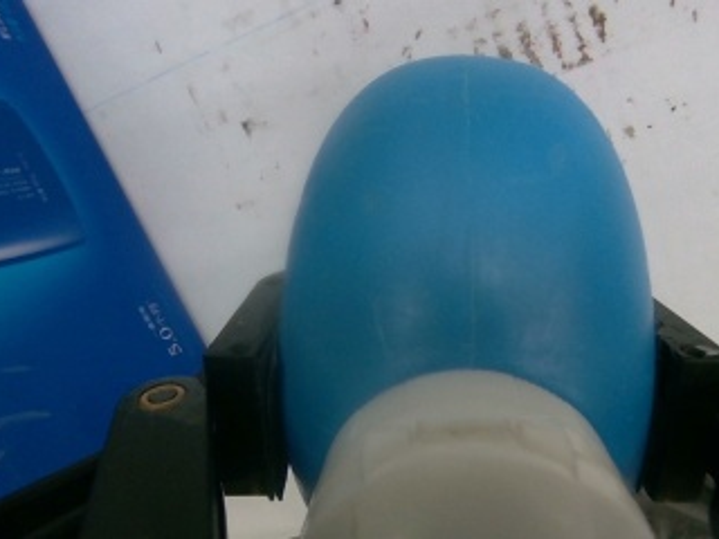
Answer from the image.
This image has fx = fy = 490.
What is the depth value of the surface at (308, 133)? Round it. Say it as you would aloud. -> twenty-six centimetres
Can you tell if the surface at (679, 86) is closer to the camera than the surface at (376, 165)? (yes/no) -> no
Roughly how far is the surface at (376, 165) from the surface at (679, 86) in the actual scene? Round it. Say it as you would aloud. -> twenty-three centimetres
Looking at this photo, what's the depth of the surface at (695, 418)? Round it. Say it as you would aloud. -> seven centimetres
Order the surface at (690, 41) and the surface at (562, 299) by distance to the camera: which is closest? -> the surface at (562, 299)
In this picture, how far from the camera is the surface at (499, 153)? Round it. Say it as you would aloud. -> seven centimetres
